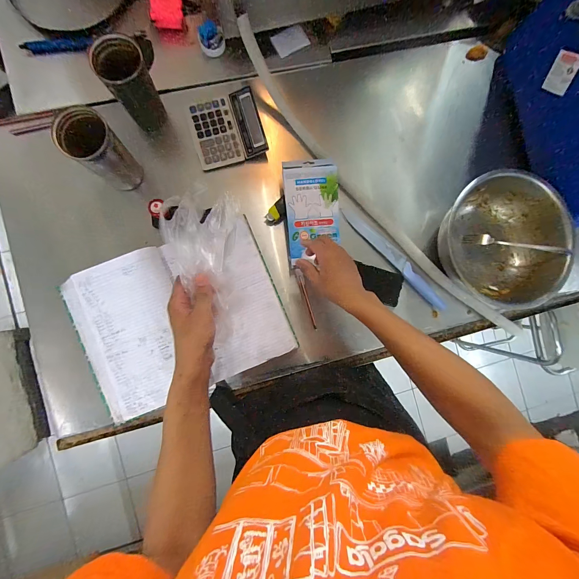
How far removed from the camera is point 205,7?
2.036 ft

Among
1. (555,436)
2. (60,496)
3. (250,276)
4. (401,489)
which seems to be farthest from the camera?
(555,436)

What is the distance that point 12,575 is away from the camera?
1.166 meters

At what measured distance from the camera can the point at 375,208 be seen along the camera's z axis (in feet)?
2.162

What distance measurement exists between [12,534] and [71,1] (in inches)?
83.49

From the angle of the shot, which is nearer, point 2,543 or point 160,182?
point 160,182

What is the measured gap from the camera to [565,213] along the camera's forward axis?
58.8cm

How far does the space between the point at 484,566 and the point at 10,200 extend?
120.0cm

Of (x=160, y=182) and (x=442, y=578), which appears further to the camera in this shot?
(x=160, y=182)

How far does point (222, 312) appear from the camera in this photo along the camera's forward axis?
425 mm

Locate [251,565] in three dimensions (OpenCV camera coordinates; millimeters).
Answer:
(-27, 200, 209)

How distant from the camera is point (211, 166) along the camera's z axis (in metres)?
0.631

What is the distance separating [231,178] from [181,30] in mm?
340

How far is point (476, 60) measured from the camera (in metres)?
0.698

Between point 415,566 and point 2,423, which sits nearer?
point 415,566

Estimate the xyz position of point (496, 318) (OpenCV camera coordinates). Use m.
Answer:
(0.462, 0.064, 0.646)

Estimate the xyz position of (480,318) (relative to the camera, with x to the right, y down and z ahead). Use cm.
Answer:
(43.0, 6.5, 65.2)

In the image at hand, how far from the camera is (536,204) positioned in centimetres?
61.6

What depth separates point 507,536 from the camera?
0.211m

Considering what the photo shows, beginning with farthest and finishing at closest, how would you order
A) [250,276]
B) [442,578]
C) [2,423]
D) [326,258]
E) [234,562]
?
[2,423] > [250,276] > [326,258] > [234,562] > [442,578]

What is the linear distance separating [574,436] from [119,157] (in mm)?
2255

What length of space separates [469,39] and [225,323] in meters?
0.902

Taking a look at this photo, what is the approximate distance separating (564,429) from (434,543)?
1894 mm
